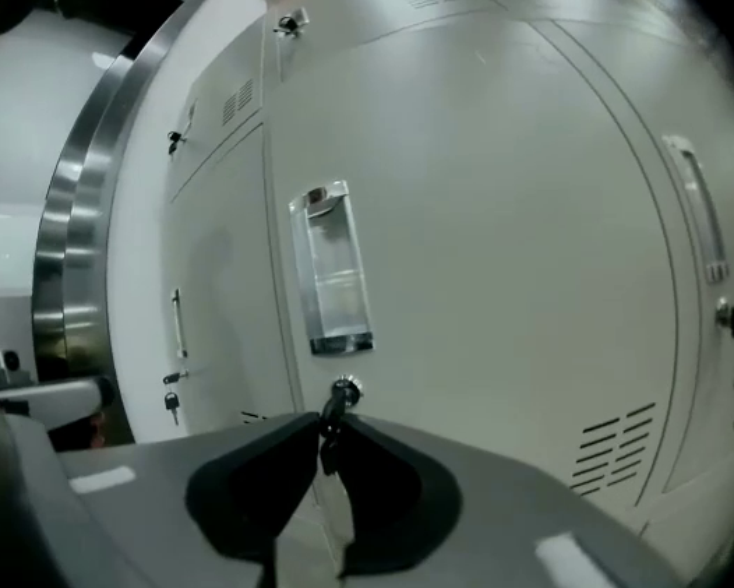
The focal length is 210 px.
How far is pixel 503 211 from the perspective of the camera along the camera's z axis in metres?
0.112

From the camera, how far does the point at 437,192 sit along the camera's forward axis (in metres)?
0.126

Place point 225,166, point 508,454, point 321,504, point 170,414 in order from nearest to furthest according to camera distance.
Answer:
1. point 508,454
2. point 321,504
3. point 225,166
4. point 170,414

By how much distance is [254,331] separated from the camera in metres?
0.181

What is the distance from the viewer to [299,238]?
0.163m

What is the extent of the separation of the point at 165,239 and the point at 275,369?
0.348 m

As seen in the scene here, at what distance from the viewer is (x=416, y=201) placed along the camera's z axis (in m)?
0.130

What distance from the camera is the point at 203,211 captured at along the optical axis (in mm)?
224

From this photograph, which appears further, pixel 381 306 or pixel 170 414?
pixel 170 414

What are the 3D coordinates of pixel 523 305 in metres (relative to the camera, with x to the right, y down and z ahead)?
(0.089, 0.005, 0.107)

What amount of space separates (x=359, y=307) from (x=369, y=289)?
0.046ft

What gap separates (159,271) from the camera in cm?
28.6

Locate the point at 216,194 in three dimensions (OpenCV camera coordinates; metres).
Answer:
(-0.183, -0.129, 0.213)

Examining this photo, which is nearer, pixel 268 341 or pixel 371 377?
pixel 371 377

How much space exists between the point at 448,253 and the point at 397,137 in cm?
9.2

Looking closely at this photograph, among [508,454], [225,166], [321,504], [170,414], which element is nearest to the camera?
[508,454]

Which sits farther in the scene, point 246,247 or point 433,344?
point 246,247

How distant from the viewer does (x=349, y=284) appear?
0.146 metres

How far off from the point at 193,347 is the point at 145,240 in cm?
25.7

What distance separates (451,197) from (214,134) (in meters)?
0.350

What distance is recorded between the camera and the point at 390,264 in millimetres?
136

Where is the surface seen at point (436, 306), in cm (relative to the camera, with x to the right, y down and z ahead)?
(4.1, 0.7, 12.5)

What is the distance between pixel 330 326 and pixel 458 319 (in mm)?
87
